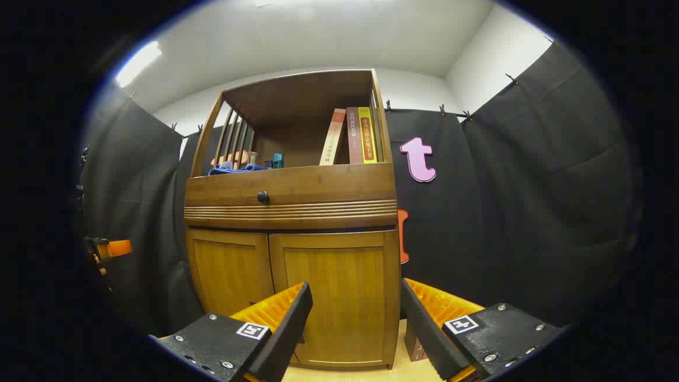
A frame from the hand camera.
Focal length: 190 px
<question>Tell me the distance from the camera to the wooden shoe cabinet seen at (293, 196). (Unit: inches)</question>
<answer>15.3 inches</answer>
<question>How far does the camera sit from the dark round knob seen at (263, 197), in inches?</question>
<answer>14.4 inches</answer>
<question>Roughly how much farther back than the spot at pixel (267, 211) is the spot at pixel (427, 205), in inches?</question>
<answer>20.2 inches</answer>
<question>In terms of distance to the camera, which is greater: the spot at pixel (318, 307) or the spot at pixel (402, 265)?</question>
<answer>the spot at pixel (402, 265)</answer>
